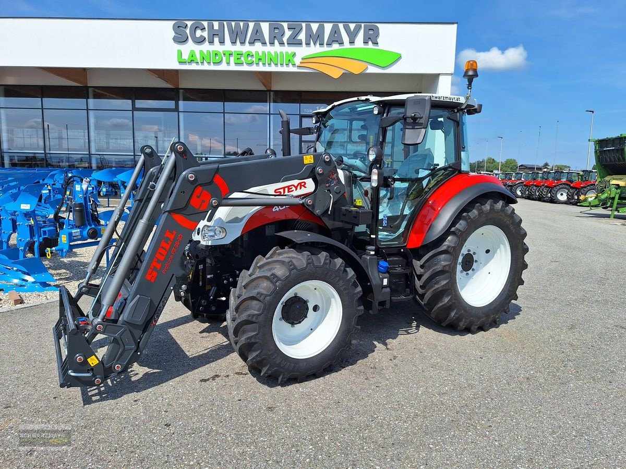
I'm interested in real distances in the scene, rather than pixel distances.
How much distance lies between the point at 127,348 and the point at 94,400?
48cm

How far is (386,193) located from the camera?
4195mm

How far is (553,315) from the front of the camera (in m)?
5.03

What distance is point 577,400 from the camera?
10.3 feet

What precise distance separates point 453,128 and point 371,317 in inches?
88.4

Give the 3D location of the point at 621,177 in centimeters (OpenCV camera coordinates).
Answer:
(1163, -216, 1598)

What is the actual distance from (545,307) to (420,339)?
7.15 ft

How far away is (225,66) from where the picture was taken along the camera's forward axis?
45.9 feet

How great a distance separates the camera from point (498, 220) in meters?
4.46

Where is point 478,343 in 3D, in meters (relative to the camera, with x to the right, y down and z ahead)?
(1.63, 1.07, 4.17)

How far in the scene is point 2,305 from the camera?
16.9ft

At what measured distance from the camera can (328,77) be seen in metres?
15.9

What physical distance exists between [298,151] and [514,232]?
9.66 ft

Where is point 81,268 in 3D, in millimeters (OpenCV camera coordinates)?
(-3889, 566, 7113)

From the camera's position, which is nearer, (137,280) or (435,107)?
(137,280)

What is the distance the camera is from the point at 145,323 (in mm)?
3029

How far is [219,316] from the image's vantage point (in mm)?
4336

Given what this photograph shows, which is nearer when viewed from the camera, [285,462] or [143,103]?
[285,462]

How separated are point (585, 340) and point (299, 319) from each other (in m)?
3.03

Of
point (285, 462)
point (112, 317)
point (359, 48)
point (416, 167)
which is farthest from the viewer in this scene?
point (359, 48)

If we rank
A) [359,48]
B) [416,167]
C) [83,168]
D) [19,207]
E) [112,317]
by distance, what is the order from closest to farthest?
[112,317] → [416,167] → [19,207] → [359,48] → [83,168]

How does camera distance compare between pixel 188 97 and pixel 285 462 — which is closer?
pixel 285 462

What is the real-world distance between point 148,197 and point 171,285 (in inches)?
38.6
